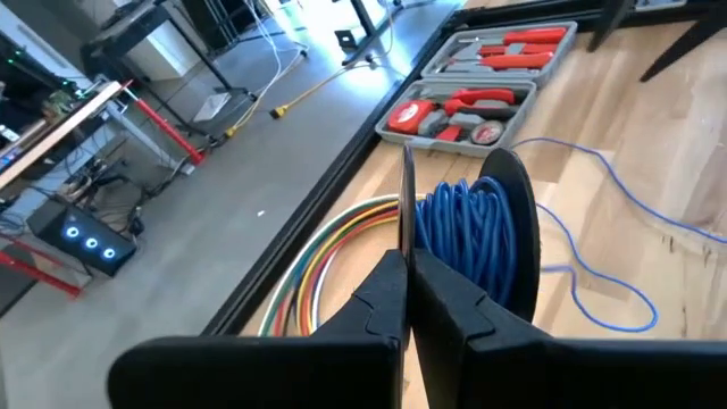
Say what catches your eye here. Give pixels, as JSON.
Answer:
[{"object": "cords", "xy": [468, 241]}]

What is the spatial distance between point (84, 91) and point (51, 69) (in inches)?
14.04

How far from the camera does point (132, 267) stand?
2.462 meters

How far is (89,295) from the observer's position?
2.470 metres

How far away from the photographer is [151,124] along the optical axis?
3.123m

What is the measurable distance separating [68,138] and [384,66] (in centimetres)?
229.9

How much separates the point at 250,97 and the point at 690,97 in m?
3.371

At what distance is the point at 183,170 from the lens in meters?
3.073

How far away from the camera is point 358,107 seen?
2465mm

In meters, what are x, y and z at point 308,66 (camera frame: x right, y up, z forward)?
(-0.528, 1.278, 3.316)

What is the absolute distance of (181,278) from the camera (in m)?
2.116

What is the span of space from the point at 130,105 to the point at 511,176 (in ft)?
11.452

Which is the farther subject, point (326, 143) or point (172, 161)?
point (172, 161)

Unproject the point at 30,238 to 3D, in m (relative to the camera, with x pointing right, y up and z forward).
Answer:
(-2.206, -0.197, 2.384)

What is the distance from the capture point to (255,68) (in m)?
3.858

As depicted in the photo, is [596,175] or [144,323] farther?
[144,323]

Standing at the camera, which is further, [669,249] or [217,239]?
[217,239]

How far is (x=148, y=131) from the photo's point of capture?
10.228 ft
